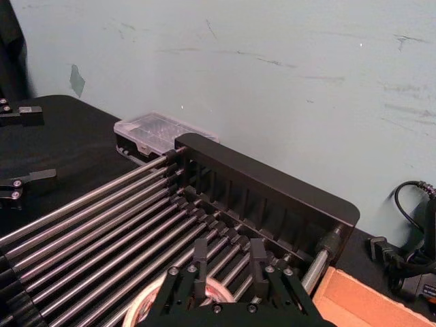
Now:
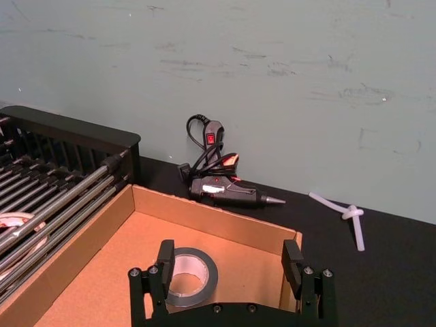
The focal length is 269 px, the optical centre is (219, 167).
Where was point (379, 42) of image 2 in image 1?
out of view
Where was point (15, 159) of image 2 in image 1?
[178, 189]
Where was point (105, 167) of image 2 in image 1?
[325, 252]
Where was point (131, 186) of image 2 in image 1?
[335, 271]
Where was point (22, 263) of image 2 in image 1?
out of view
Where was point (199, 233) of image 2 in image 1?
out of view
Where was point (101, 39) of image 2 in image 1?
[304, 68]
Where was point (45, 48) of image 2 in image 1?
[226, 70]
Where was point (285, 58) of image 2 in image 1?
out of view
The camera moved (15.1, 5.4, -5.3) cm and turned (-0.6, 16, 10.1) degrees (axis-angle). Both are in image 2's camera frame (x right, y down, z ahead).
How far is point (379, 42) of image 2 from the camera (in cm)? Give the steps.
Same point in image 1: out of view, so can't triangulate
Depth by eye ≈ 26.2 cm
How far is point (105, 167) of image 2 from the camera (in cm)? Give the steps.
Same point in image 1: (325, 252)
Lens distortion: small
Corrected for the turn = (325, 252) rotated by (0.6, -16, -10.1) degrees = (257, 231)
Parallax in x = 257 - 105 = 152 px
Pixels from centre = 257 - 219 = 38 px
Depth = (focal length × move right - pixels from centre × move ahead) / parallax = (269 × 15.1 - 38 × (-5.3)) / 152 = (4061.9 - (-201.4)) / 152 = 4263.3 / 152 = 28.0 cm
